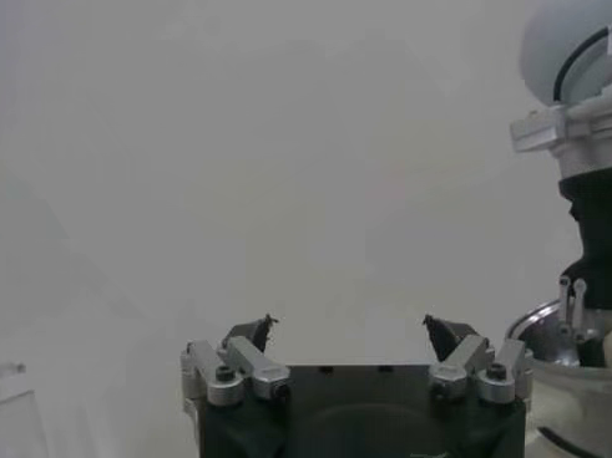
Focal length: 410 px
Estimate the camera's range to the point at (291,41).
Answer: about 63.1cm
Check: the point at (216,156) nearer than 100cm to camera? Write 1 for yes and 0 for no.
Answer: 1
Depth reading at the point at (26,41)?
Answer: about 61.7cm
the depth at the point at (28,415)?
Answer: about 59.4cm
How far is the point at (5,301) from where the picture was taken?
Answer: about 62.9cm
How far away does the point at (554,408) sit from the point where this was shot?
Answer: about 30.4cm
